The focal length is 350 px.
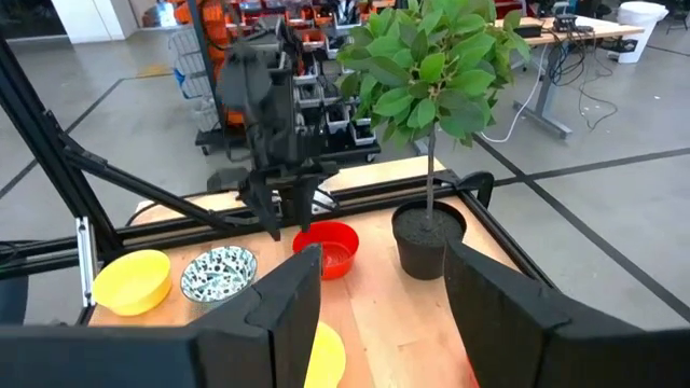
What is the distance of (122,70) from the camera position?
4423 millimetres

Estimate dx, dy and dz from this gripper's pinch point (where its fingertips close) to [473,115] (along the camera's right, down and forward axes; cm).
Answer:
(12.0, -10.0, 24.8)

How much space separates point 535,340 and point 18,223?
2.89 m

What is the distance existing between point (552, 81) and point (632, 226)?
1367 mm

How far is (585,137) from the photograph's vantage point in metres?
2.69

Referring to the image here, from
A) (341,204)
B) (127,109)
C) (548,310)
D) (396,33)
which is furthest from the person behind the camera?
(127,109)

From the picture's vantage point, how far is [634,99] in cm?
321.8

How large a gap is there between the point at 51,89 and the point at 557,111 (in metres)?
5.33

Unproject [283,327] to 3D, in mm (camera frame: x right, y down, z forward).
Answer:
(-12, 24, 64)

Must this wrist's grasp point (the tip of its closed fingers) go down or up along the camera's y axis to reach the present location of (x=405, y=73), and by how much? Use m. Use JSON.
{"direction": "up", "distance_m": 0.141}

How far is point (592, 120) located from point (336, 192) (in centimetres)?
305.3

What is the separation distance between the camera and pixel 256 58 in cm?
40.2

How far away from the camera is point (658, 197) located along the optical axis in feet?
6.74

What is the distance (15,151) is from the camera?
2.88 metres

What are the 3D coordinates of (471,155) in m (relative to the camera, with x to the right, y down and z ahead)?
(0.920, -0.293, 2.556)

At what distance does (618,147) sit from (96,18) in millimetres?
6240

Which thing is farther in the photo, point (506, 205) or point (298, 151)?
point (506, 205)

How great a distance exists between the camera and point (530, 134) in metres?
2.77

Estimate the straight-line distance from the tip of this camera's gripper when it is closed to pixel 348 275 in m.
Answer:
0.52

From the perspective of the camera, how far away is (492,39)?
36.0 centimetres

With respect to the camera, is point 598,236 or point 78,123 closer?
point 598,236

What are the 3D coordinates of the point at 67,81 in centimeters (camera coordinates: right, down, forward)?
(-337.6, -138.4, 417.7)

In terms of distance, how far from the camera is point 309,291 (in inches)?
3.32

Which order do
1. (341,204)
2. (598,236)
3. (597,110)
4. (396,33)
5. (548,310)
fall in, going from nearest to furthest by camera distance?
(548,310), (396,33), (341,204), (598,236), (597,110)

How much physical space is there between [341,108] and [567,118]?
2045 millimetres

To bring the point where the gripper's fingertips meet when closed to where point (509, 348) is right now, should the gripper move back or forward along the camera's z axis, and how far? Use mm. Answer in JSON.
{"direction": "back", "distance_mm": 39}

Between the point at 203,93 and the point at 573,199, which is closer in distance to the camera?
the point at 573,199
